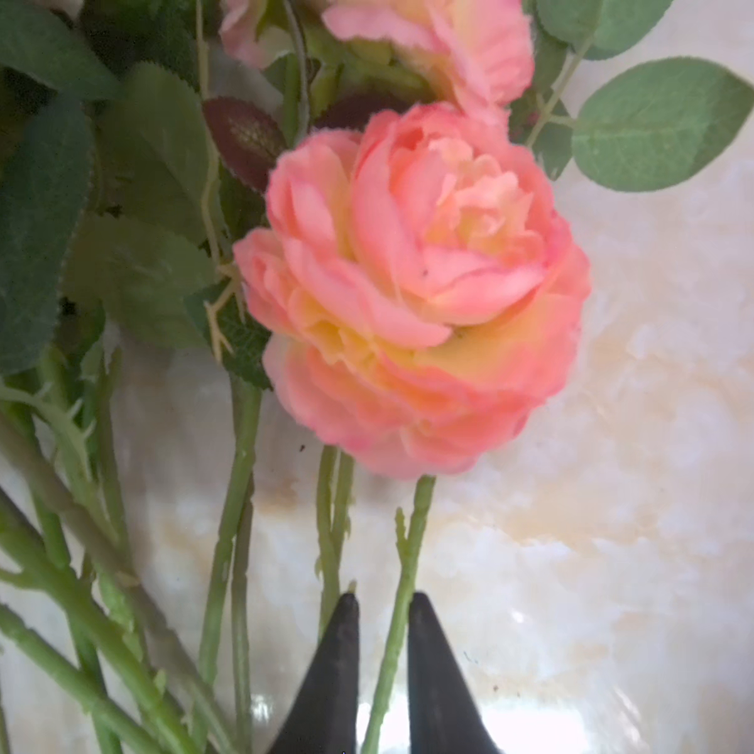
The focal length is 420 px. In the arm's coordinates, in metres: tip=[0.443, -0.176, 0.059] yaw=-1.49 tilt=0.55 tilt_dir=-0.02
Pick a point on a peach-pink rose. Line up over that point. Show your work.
Peach-pink rose: pixel (413, 287)
Where the gripper would land: (368, 550)
Error right in the image ≈ 0.004 m
Error up in the image ≈ 0.062 m
Image right, in the arm's axes = (cos(yaw), sin(yaw)) = (cos(-1.49), sin(-1.49)) = (0.081, -0.997)
Image up, in the arm's axes = (-sin(yaw), cos(yaw)) = (0.997, 0.081)
Move = error right · image right + error up · image up = 0.004 · (0.081, -0.997) + 0.062 · (0.997, 0.081) = (0.062, 0.001) m
Goal = tip + move = (0.443, -0.176) + (0.062, 0.001) = (0.505, -0.175) m
Distance to move = √(0.062² + 0.001²) = 0.062 m
Lined up before the move (within 0.02 m)? 0.062 ≥ 0.02, so no
